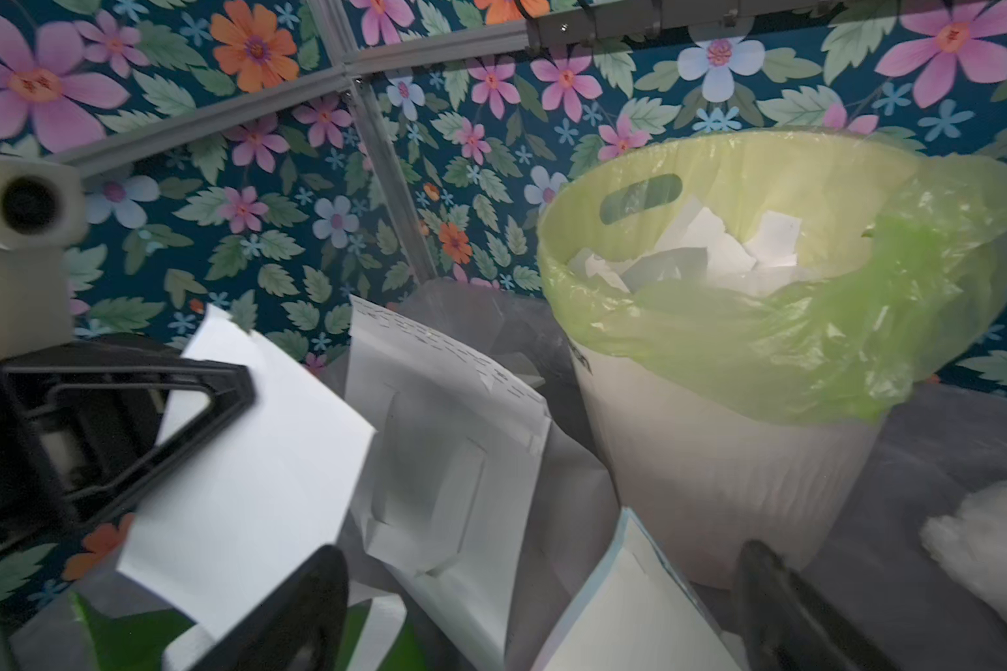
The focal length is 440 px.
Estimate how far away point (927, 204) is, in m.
0.195
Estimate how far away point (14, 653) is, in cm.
48.6
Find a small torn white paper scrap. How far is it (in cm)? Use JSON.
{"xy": [249, 507], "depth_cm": 17.0}
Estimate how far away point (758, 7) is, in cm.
39.5
